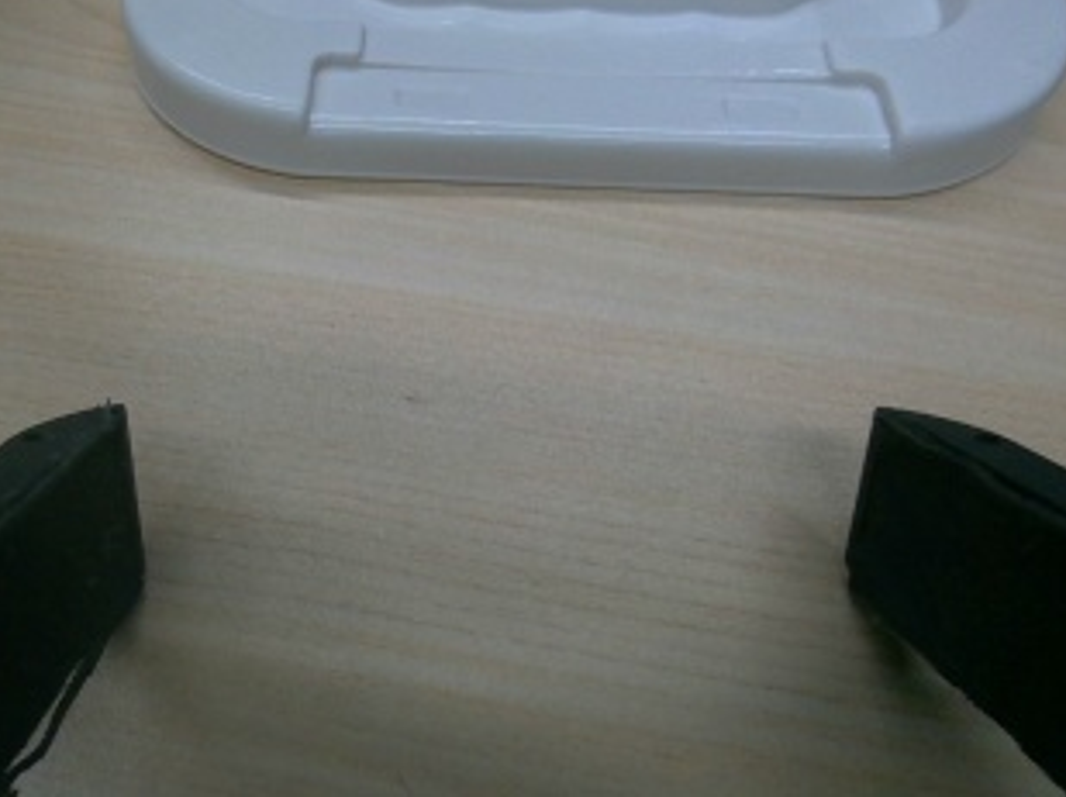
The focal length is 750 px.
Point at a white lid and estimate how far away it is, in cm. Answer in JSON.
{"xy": [595, 74], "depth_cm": 12.5}
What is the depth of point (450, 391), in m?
0.11
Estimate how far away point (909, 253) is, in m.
0.12
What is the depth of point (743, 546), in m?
0.10
